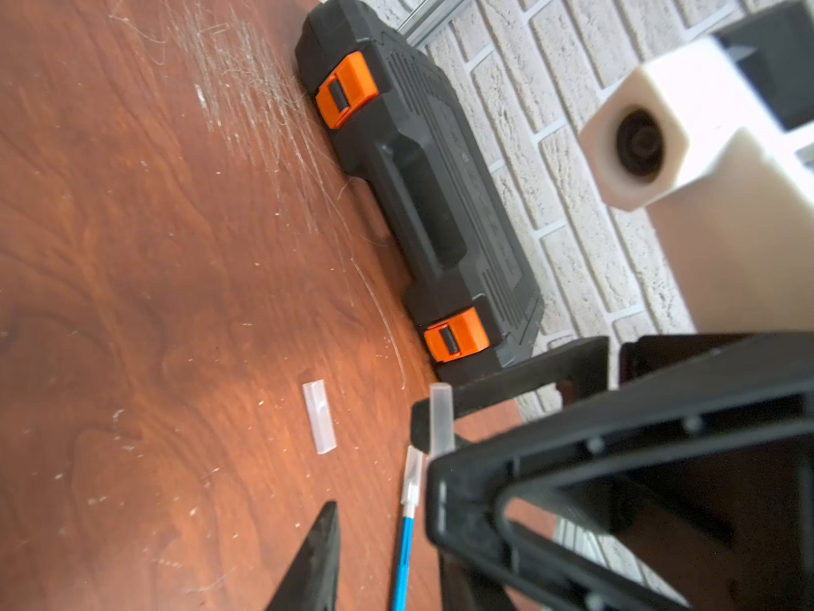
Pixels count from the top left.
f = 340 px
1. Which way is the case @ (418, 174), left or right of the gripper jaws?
right
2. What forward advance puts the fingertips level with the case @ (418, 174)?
270 mm
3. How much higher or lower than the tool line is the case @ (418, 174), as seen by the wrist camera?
up: 54 mm
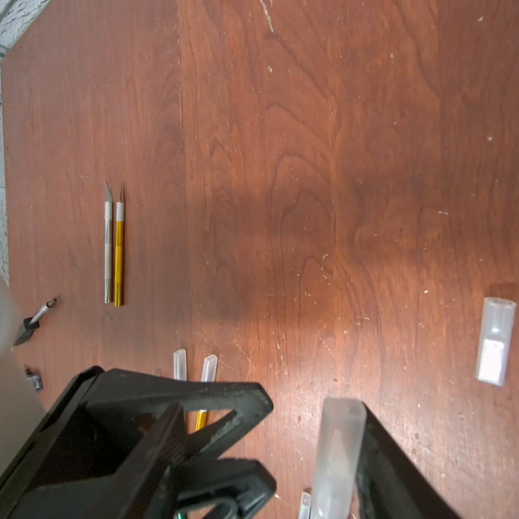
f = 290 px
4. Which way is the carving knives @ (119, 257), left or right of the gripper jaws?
left
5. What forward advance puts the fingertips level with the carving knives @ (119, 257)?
234 mm
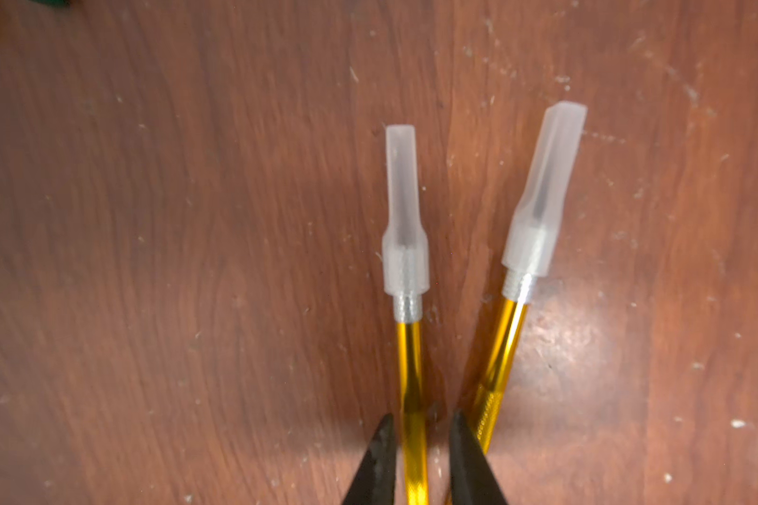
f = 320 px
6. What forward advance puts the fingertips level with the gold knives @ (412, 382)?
7 mm
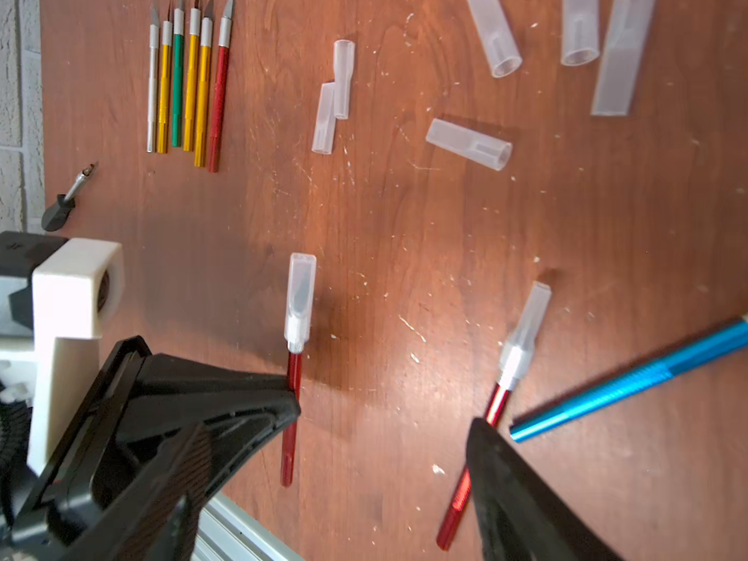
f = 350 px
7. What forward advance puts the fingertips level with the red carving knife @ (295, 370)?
73 mm
